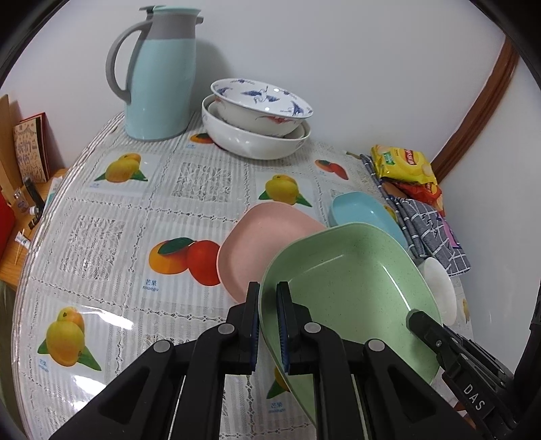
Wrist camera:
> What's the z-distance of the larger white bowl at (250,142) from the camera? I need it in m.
0.271 meters
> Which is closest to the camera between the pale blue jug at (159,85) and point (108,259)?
point (108,259)
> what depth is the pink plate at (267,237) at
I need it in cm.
24.6 centimeters
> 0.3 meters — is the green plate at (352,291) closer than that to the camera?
yes
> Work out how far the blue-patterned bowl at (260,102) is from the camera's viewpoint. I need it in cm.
36.2 centimeters
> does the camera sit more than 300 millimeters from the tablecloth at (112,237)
no
